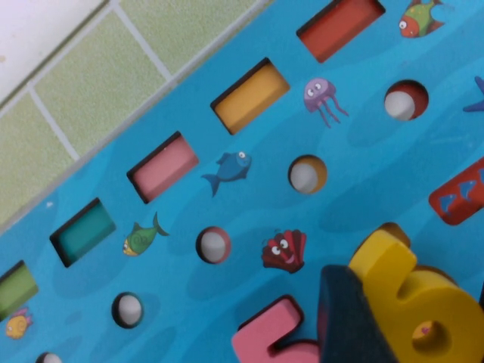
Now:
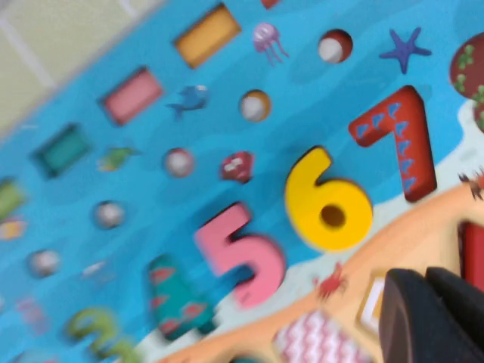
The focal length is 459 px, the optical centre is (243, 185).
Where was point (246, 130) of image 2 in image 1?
[297, 204]
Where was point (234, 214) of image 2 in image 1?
[281, 313]
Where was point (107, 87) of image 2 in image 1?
[135, 158]
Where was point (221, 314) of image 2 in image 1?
out of view
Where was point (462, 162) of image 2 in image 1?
out of view
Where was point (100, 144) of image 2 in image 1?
[123, 224]
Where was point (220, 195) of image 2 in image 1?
[264, 287]
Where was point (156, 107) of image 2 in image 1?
[190, 178]
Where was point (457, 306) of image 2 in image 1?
on the gripper
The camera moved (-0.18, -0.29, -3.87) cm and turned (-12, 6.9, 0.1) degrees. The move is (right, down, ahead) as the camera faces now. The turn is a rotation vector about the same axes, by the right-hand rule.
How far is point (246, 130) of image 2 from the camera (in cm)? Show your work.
Same point in image 1: (297, 204)
Lens distortion: small
With the camera's turn undone = (297, 204) rotated by (12, -6.9, -0.1) degrees = (242, 107)
Shift in y = 107 − 130 = -23 px
Pixels from centre = 107 − 185 = -78 px
Depth = (focal length × move down − pixels from centre × move ahead) ÷ shift = (459 × (-0.29) − (-78) × (-3.87)) ÷ (-23) = (-133.11 − 301.86) ÷ (-23) = -434.97 ÷ (-23) = 18.9 cm
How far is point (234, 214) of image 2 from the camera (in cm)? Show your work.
Same point in image 1: (281, 313)
Lens distortion: small
With the camera's turn undone = (281, 313) rotated by (12, -6.9, -0.1) degrees = (225, 213)
Shift in x = 225 − 234 = -9 px, too small to triangulate
Depth by eye ≈ 18.7 cm
